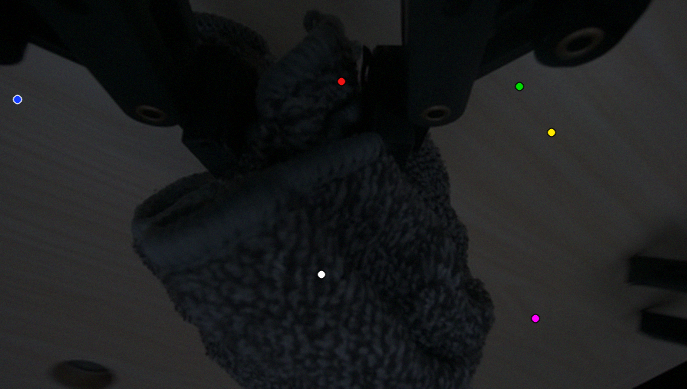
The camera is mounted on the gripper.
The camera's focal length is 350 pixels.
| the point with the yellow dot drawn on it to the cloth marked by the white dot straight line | 0.211 m |
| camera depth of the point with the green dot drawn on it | 0.199 m |
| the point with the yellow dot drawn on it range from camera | 0.218 m |
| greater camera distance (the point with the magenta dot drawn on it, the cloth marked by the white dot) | the point with the magenta dot drawn on it |
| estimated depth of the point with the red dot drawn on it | 0.077 m |
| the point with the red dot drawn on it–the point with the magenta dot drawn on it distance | 0.340 m |
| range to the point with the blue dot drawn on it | 0.175 m |
